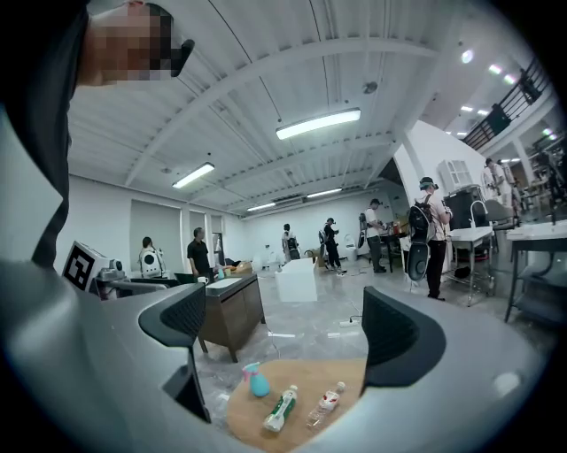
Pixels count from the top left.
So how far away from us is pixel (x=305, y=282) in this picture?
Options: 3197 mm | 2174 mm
2174 mm
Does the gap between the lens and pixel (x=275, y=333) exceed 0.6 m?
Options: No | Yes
Yes
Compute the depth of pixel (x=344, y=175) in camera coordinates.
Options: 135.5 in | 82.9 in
135.5 in
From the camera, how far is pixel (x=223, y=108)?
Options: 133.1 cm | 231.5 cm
133.1 cm
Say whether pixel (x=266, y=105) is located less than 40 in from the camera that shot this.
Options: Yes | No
No
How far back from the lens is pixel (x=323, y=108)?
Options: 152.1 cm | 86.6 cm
152.1 cm
